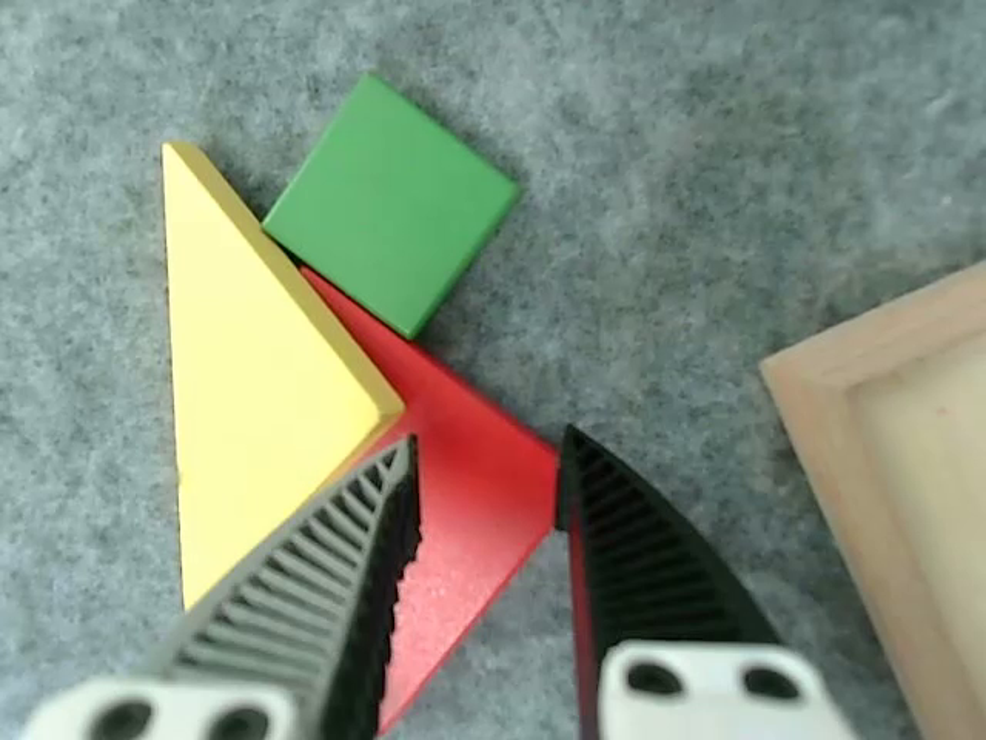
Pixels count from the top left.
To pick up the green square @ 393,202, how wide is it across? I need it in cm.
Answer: 3.6 cm
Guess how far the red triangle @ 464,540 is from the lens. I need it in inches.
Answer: 5.2 in
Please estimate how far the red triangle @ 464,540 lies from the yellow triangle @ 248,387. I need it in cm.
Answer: 5.0 cm
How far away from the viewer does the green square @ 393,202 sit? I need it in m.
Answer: 0.128 m
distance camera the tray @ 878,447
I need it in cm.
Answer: 13.1 cm
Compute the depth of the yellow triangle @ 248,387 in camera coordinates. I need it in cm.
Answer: 12.9 cm
